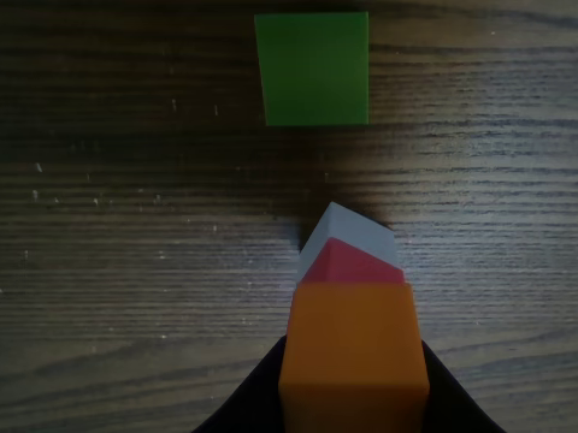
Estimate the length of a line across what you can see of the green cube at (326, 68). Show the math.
Physical span ≈ 2.5 cm
Endpoints: (260, 68), (367, 68)
Apparent span = 367 − 260 = 107 px
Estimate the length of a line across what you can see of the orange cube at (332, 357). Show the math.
Physical span ≈ 2.7 cm
Endpoints: (283, 357), (423, 357)
Apparent span = 423 − 283 = 140 px
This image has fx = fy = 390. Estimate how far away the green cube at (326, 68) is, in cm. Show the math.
Depth = focal length × physical span ÷ apparent span = 390 × 2.5 ÷ 107 = 9.1 cm
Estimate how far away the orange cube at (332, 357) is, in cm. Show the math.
Depth = focal length × physical span ÷ apparent span = 390 × 2.7 ÷ 140 = 7.5 cm
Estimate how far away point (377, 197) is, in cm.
13.8
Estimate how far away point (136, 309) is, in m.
0.160
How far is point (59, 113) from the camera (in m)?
0.124
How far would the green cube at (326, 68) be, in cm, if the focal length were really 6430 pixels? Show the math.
Depth = focal length × physical span ÷ apparent span = 6430 × 2.5 ÷ 107 = 150.2 cm
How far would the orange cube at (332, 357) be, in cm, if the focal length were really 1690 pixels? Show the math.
Depth = focal length × physical span ÷ apparent span = 1690 × 2.7 ÷ 140 = 32.6 cm
